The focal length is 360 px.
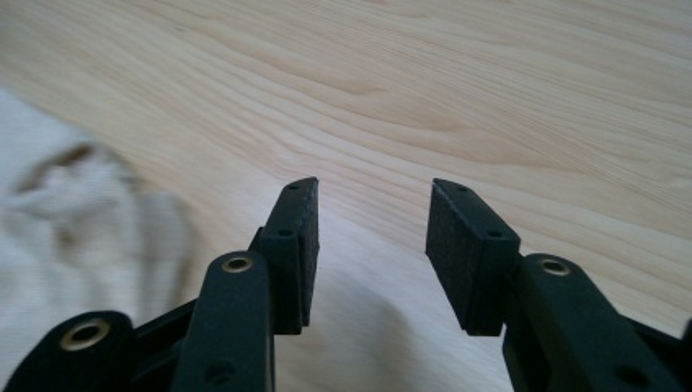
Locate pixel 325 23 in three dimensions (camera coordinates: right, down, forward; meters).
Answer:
(-0.013, -0.116, 0.240)

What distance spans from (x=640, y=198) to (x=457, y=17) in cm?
17.0

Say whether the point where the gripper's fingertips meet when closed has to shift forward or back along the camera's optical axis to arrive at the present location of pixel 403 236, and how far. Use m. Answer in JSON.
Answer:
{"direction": "forward", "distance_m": 0.031}

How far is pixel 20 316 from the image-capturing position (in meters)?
0.110

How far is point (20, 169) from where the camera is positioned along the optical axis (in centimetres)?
14.8

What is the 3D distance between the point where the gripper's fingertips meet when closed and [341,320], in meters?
0.039

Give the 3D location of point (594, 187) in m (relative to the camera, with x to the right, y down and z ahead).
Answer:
(0.117, -0.004, 0.165)

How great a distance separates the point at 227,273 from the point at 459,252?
51 mm

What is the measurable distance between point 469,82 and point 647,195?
0.105 meters

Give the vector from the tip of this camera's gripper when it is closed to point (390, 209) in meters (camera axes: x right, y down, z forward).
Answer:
(0.010, -0.001, 0.038)

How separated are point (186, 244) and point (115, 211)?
0.028 metres

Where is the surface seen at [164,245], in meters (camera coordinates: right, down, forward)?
(-0.068, 0.019, 0.132)

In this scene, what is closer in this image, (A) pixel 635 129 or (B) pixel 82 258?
(B) pixel 82 258

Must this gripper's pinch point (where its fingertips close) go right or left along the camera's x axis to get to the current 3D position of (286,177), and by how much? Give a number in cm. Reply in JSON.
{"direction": "left", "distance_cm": 3.5}

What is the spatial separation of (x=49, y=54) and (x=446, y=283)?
9.87 inches

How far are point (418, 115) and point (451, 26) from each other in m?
0.102

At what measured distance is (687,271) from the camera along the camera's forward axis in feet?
0.463

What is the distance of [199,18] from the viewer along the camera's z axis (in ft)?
0.774

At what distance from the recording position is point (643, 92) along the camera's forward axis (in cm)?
21.3

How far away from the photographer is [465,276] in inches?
3.08

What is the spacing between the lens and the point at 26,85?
18.8 cm

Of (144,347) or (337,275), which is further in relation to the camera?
(337,275)

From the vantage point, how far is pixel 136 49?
0.211m

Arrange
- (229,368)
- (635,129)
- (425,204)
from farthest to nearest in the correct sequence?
(635,129) → (425,204) → (229,368)

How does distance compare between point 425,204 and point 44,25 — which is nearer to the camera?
point 425,204

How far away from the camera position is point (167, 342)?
0.064 metres

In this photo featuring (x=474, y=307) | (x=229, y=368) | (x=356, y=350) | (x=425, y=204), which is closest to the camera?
(x=229, y=368)
